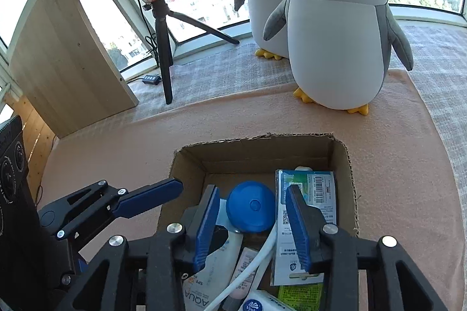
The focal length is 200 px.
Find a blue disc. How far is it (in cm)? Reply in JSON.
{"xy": [251, 210], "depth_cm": 17.3}
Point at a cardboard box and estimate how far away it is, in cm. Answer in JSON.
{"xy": [189, 163], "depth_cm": 22.0}
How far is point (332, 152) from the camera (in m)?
0.178
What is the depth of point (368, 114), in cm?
22.8
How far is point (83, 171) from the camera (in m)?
0.362
